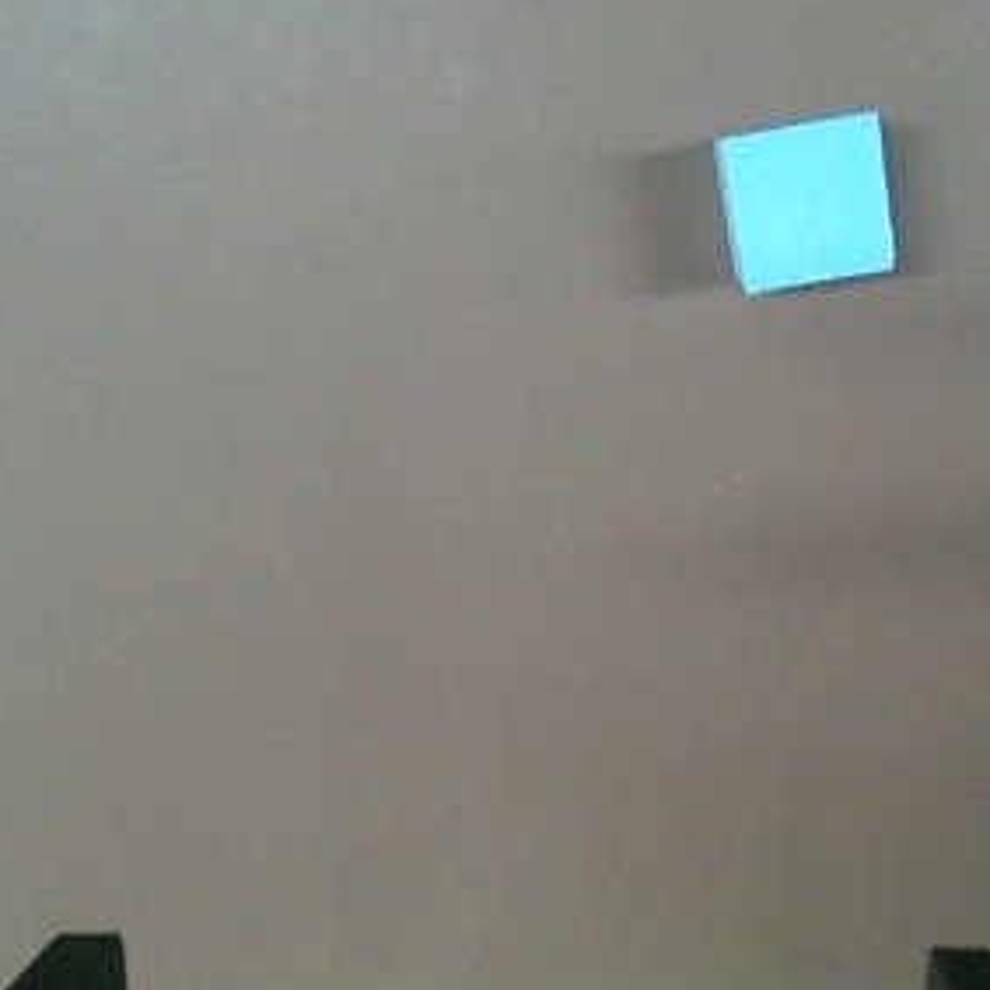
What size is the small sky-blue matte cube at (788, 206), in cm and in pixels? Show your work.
Real span ≈ 6.2 cm
Edges: (729, 216), (888, 190)
Span in the image = sqrt((888 - 729)^2 + (216 - 190)^2) = 161 px
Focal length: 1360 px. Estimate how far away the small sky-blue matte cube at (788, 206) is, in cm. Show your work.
Distance = focal length * real span / span in the image = 1360 * 6.2 / 161 = 52.4 cm
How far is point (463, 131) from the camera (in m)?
0.576
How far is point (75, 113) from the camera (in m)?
0.573
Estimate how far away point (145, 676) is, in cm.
63.8
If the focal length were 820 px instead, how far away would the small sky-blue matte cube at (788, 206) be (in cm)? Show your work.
Distance = focal length * real span / span in the image = 820 * 6.2 / 161 = 31.6 cm
